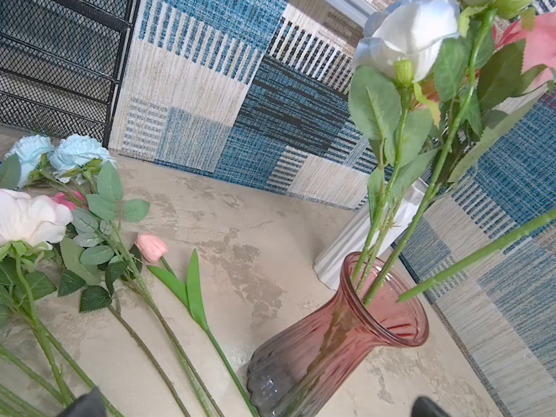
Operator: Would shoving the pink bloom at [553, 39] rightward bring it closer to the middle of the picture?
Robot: no
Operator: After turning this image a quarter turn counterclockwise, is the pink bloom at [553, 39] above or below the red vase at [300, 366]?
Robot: above
